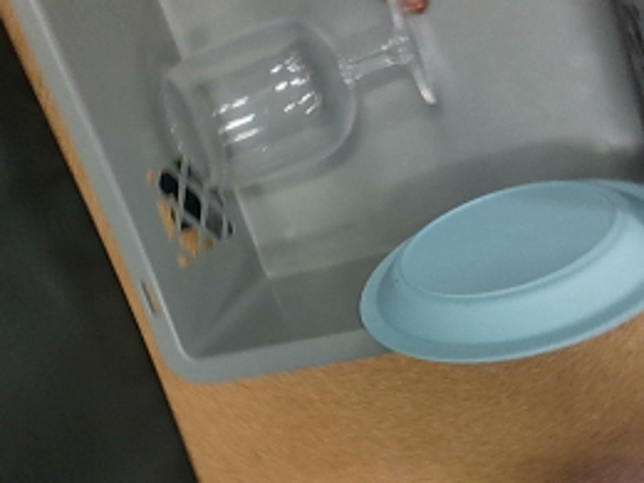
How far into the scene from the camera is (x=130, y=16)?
17.97 inches

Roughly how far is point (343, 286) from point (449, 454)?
0.195 metres

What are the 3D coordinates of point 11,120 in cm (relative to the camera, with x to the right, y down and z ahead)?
(-23.0, -9.0, 56.2)

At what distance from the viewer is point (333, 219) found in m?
0.500

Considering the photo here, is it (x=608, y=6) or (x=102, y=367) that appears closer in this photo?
(x=608, y=6)

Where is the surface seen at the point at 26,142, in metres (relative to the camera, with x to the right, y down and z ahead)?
(-0.222, -0.074, 0.569)

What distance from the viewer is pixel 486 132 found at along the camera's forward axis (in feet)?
1.491

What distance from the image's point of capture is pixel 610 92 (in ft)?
1.405

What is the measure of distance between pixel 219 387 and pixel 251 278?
0.493 feet

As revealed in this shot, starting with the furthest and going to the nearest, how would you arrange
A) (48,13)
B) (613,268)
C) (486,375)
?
(486,375), (48,13), (613,268)

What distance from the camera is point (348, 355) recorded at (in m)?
0.391

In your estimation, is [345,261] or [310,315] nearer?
[310,315]

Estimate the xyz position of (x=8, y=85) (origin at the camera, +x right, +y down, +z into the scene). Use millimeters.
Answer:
(-234, -116, 568)

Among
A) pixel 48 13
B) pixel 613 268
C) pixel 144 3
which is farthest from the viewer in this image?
pixel 144 3

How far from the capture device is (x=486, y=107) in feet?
1.477

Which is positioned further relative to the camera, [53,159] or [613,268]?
[53,159]

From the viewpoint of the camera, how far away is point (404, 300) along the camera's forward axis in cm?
37.1

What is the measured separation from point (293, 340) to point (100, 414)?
23.5cm

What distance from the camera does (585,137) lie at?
17.30 inches

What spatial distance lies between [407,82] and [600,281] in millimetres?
185

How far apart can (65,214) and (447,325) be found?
35.8 cm

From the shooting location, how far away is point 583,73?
430 mm
